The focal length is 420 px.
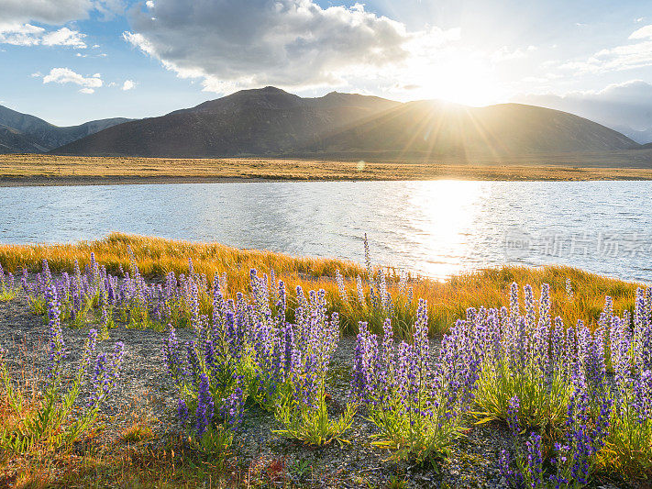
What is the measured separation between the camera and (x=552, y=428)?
159 inches

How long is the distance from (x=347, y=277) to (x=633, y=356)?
31.1 ft

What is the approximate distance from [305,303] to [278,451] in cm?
151

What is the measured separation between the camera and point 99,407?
4.78m

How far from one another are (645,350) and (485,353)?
4.97 feet

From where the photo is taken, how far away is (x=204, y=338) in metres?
5.28

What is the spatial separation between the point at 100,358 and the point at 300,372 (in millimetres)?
1820

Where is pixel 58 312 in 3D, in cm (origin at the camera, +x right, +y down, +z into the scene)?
(-271, 69, 440)

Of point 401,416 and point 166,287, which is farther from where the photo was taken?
point 166,287

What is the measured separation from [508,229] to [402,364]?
2619cm

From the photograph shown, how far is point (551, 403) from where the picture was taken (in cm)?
405

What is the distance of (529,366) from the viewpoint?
433cm

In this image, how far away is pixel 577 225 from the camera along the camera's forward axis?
1149 inches

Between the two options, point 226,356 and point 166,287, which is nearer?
point 226,356

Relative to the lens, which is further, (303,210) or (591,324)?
(303,210)

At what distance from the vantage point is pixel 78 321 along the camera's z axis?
25.3 ft

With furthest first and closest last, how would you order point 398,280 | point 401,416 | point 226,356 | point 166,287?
point 398,280, point 166,287, point 226,356, point 401,416

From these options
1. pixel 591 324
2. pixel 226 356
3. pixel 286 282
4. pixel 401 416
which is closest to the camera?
pixel 401 416

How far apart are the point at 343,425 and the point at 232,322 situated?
1548 millimetres

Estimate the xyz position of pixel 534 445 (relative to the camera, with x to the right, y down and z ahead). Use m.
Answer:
(1.68, 1.62, 3.35)

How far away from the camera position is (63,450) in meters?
4.08

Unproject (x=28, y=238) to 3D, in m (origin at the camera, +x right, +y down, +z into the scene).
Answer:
(-16.99, -0.37, 24.91)

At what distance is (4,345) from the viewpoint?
675cm
